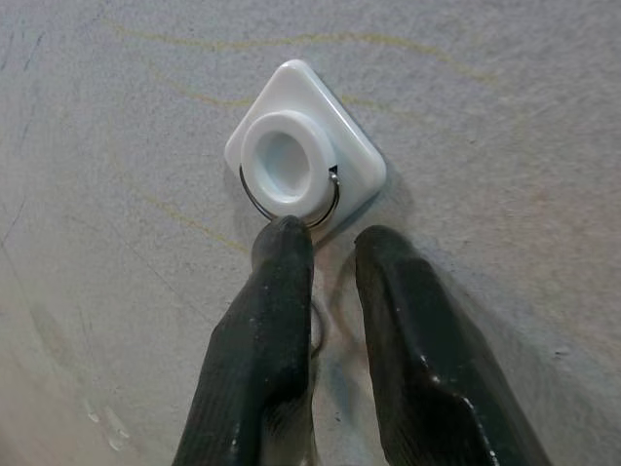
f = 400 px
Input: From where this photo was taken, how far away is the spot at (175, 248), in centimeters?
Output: 17.6 centimeters
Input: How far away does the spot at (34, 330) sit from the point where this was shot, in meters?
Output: 0.342 meters
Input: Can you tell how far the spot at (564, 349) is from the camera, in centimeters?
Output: 9.5 centimeters
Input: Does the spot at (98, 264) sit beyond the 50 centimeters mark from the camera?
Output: No
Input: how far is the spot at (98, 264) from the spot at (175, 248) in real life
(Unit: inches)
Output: 3.2 inches
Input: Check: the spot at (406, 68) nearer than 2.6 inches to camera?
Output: No
